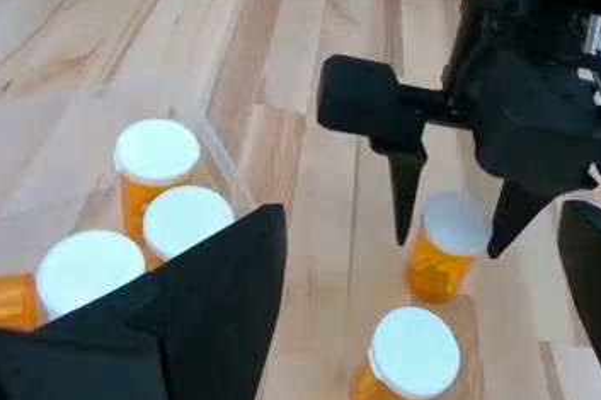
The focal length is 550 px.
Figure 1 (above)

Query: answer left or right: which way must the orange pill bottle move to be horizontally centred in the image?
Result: Left.
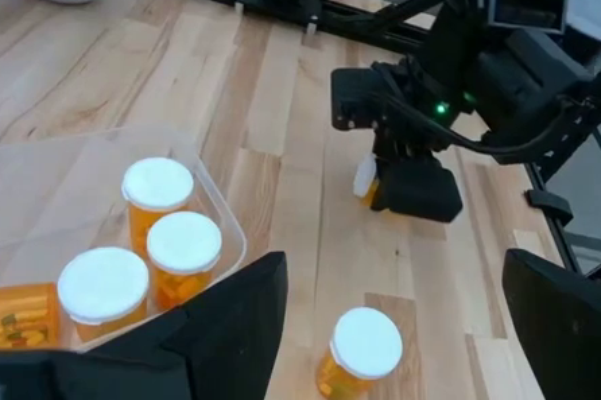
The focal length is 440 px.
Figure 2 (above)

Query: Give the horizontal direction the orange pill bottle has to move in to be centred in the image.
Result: Right.
